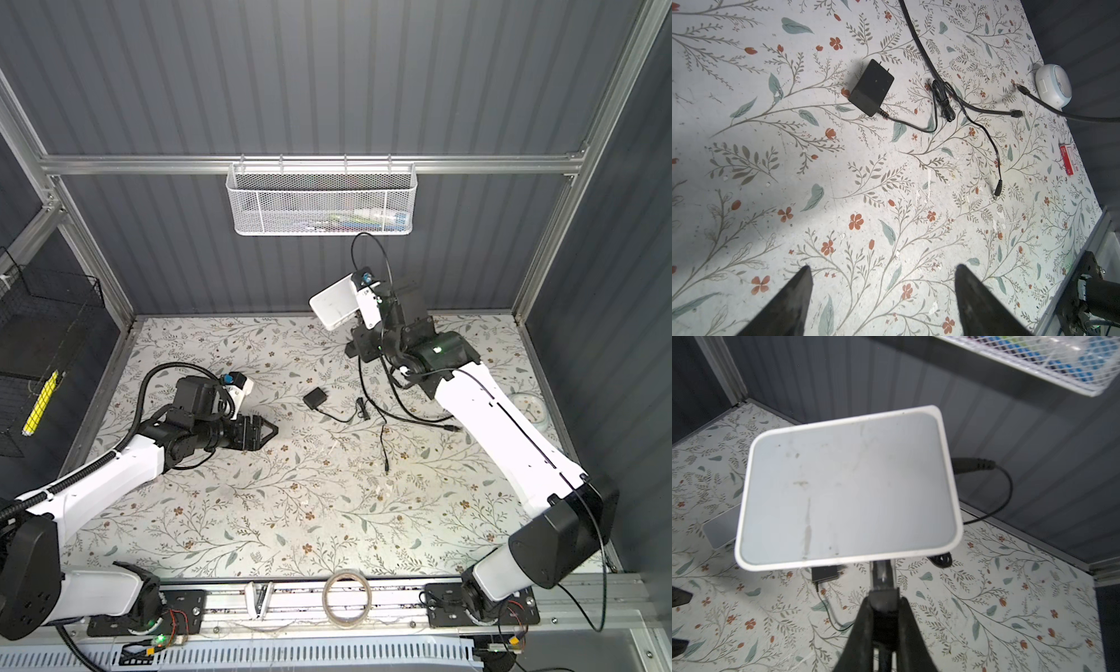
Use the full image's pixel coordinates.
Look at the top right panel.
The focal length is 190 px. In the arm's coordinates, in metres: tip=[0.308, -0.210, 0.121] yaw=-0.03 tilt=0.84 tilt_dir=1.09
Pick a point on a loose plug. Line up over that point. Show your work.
Loose plug: pixel (997, 190)
Where the gripper would land: (833, 251)
Offset right in the image ≈ 0.257 m
Offset up in the image ≈ 0.072 m
Image right, in the arm's axes = (cos(yaw), sin(yaw)) = (cos(-0.03), sin(-0.03)) = (1.000, -0.030)
Image up, in the arm's axes = (-sin(yaw), cos(yaw)) = (0.030, 1.000)
Move = offset right · image right + offset up · image up = 0.257 · (1.000, -0.030) + 0.072 · (0.030, 1.000) = (0.259, 0.064) m
Target = tip + move = (0.308, -0.210) + (0.259, 0.064) = (0.567, -0.146) m
Length of the move = √(0.259² + 0.064²) = 0.267 m
Lined up before the move (within 0.02 m)? 0.267 ≥ 0.02, so no
